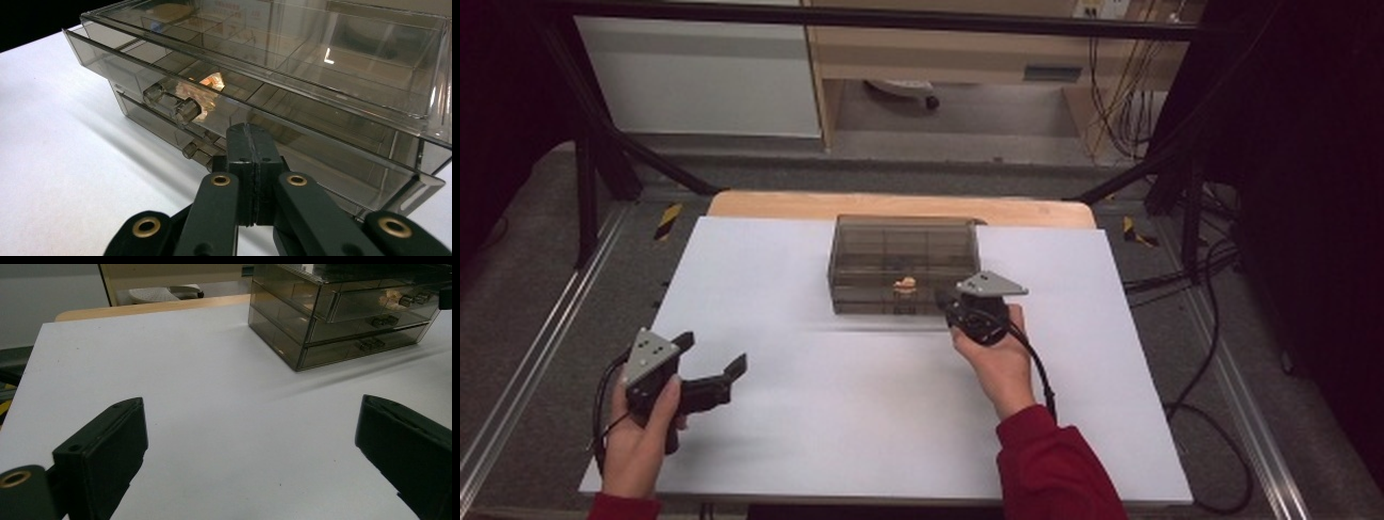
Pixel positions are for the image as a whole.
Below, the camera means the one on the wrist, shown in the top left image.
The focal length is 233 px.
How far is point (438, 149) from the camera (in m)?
0.067
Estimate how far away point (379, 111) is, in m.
0.072
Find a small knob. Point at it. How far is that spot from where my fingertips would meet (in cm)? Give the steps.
Where the fingertips would meet: pixel (243, 141), depth ≈ 11.2 cm
Small knob: pixel (178, 107), depth ≈ 11.9 cm
Ahead = object depth − fingertip depth = 11.9 − 11.2 = 0.7 cm
Right of the fingertips ≈ -3.3 cm
Down from the fingertips ≈ -1.7 cm
Straight-line distance = √(ahead² + right² + down²) = √(0.7² + (-3.3)² + (-1.7)²) = 3.8 cm
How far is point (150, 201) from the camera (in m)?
0.179
